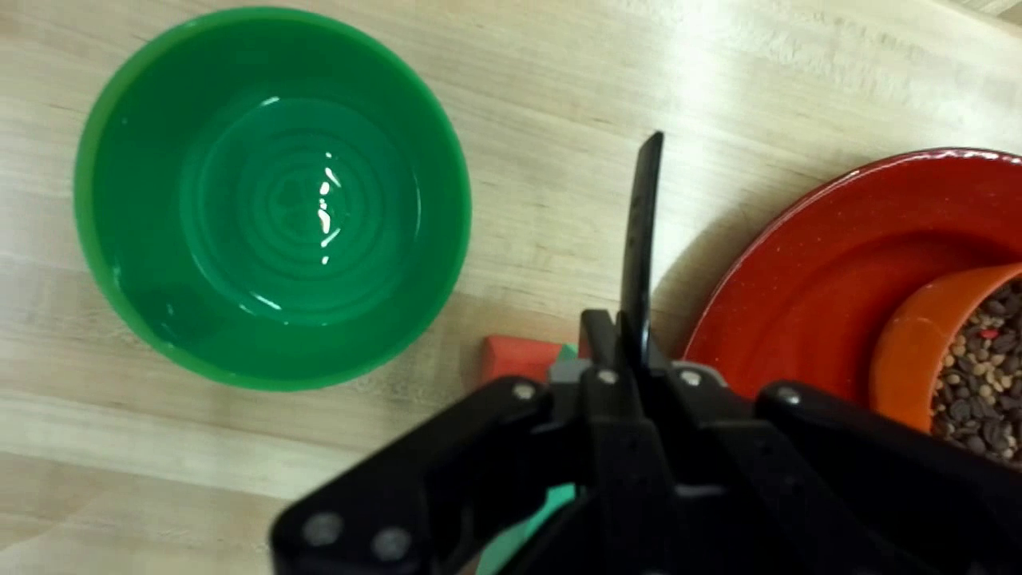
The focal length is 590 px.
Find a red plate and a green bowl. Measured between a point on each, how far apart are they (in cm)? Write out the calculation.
Red plate: at (797, 247), depth ~ 25.0 cm
Green bowl: at (276, 379), depth ~ 19.4 cm
Offset across the image ~ 20.5 cm
Depth offset = 25.0 - 19.4 = 5.6 cm
Straight-line distance = sqrt(offset across the image**2 + depth offset**2) = sqrt(20.5**2 + 5.6**2) = 21.3 cm
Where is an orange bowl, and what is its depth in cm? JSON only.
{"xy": [898, 374], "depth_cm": 25.0}
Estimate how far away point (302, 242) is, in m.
0.231
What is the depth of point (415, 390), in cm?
26.0
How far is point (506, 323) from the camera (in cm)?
26.1
